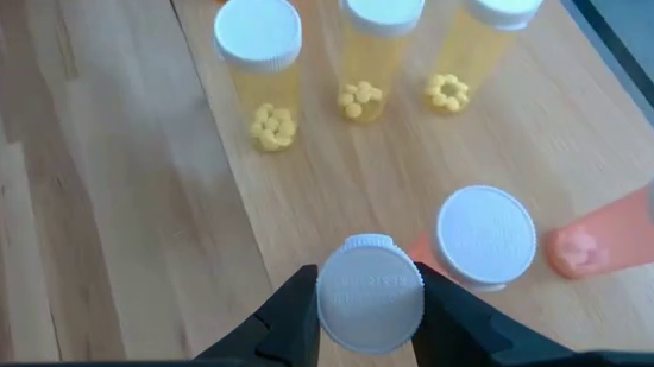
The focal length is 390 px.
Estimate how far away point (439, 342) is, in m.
0.08
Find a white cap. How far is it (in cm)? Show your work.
Position in the image: (370, 285)
Edges: (369, 234), (369, 353)
Size in the image = 353 − 234 = 119 px
True size ≈ 2.7 cm
Depth = focal length × true size / size in the image = 390 × 2.7 / 119 = 8.8 cm
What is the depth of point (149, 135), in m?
0.33
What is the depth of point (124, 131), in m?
0.33
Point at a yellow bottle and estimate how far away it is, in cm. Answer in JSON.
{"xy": [258, 29], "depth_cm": 11.5}
